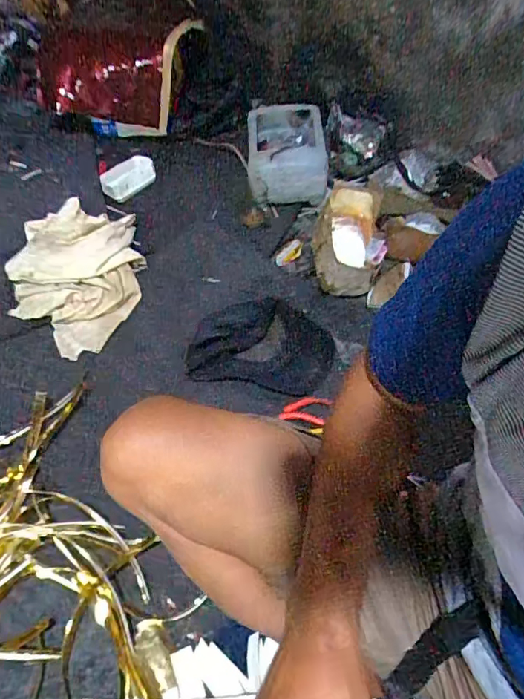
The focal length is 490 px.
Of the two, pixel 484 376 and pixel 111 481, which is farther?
pixel 111 481

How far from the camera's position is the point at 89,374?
0.864 metres

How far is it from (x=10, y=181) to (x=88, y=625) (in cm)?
98.4

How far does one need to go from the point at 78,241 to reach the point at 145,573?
0.643 m

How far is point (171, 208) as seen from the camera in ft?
3.672

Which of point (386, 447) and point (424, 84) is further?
point (424, 84)

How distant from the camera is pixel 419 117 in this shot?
1099mm

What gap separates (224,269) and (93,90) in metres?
0.517

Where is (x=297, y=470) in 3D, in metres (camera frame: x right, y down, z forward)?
(0.032, 0.111, 0.445)

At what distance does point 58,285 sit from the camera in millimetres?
936

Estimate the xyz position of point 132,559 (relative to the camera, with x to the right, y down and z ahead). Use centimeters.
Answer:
(-17.7, 28.6, 66.7)

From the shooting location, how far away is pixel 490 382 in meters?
0.246

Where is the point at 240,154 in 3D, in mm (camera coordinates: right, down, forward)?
(-57, -503, 1260)

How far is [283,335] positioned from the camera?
2.996 ft

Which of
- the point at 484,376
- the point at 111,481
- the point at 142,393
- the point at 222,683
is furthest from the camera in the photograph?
the point at 142,393

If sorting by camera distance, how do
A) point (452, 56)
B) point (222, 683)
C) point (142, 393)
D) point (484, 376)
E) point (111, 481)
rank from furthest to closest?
point (452, 56), point (142, 393), point (222, 683), point (111, 481), point (484, 376)

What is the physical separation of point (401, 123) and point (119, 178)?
663 millimetres

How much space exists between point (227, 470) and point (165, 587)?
329 mm

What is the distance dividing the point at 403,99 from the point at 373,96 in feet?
0.220

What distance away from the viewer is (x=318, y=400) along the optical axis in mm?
855

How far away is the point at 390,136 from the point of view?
3.595ft

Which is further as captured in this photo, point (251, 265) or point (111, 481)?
point (251, 265)

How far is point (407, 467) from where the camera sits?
0.446 metres
